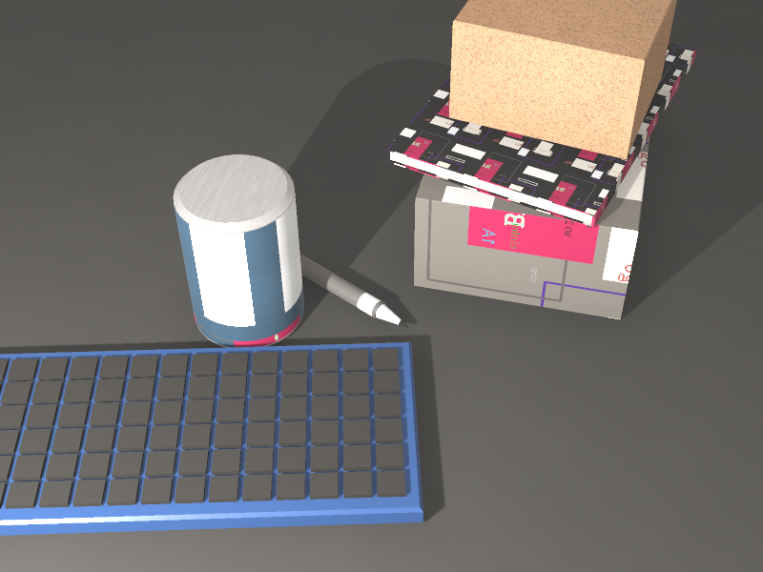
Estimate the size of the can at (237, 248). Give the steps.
Physical size ≈ 12.4 cm
Edges: (230, 155), (246, 346)
Size in the image = √((246 − 230)² + (346 − 155)²) = 192 px
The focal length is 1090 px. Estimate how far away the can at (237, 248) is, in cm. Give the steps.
Distance from the camera = focal length × physical size ÷ size in the image = 1090 × 12.4 ÷ 192 = 70.4 cm
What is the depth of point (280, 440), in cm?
64.2
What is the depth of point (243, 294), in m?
0.677
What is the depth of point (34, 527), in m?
0.610
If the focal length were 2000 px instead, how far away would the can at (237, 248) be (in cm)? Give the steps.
Distance from the camera = focal length × physical size ÷ size in the image = 2000 × 12.4 ÷ 192 = 129.2 cm
